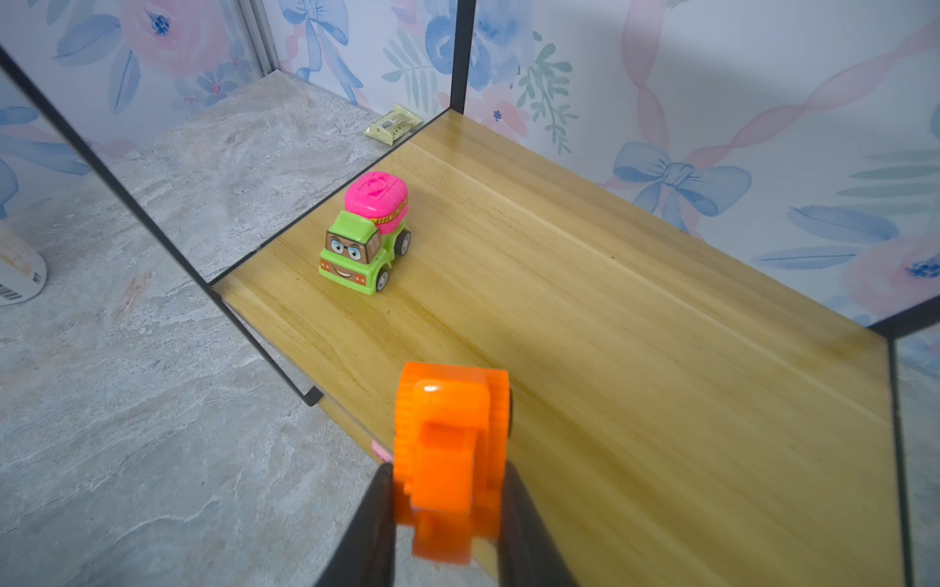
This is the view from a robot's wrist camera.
If I'm looking through this camera, how far away is the green car at (360,251)? Measure in mm. approximately 147 millimeters
How broad is the small orange plastic car at (452,406)? Measure in mm. approximately 27 millimeters
Between the pink drum at (377,196) and the small orange plastic car at (452,406), which is further from where the shot was taken? the pink drum
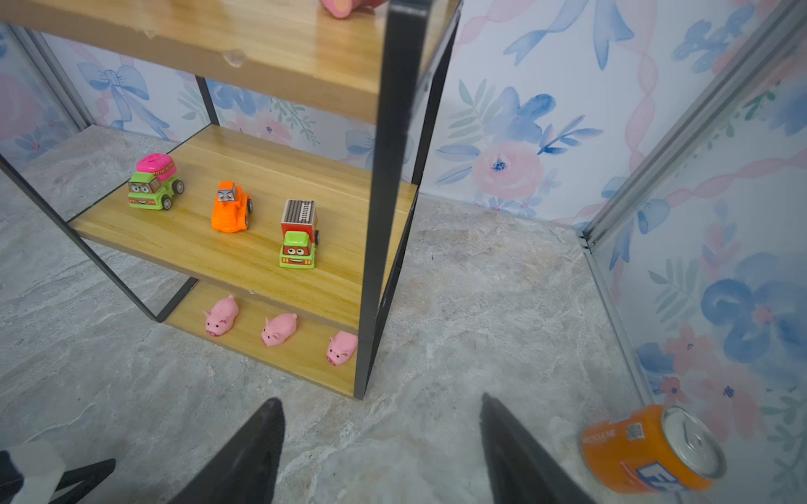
If I'm looking through this camera, how far away is the orange car at (233,203)? Measure in mm. approximately 263 millimeters
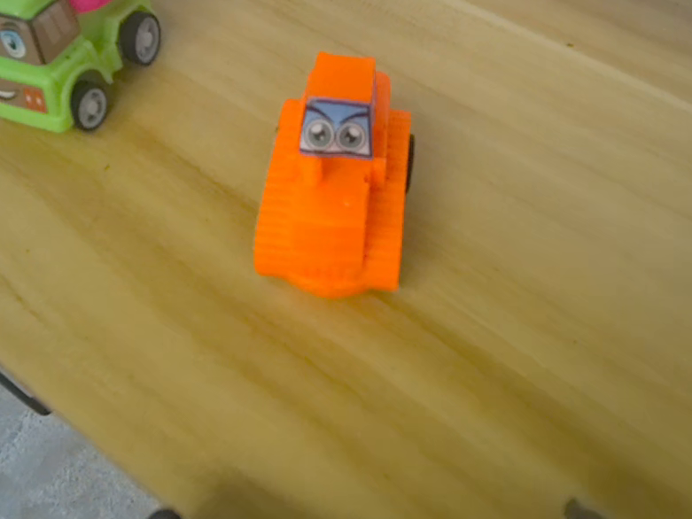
If I'm looking through this camera, how far away is the small orange plastic car at (332,209)? Measure in mm. approximately 111 millimeters
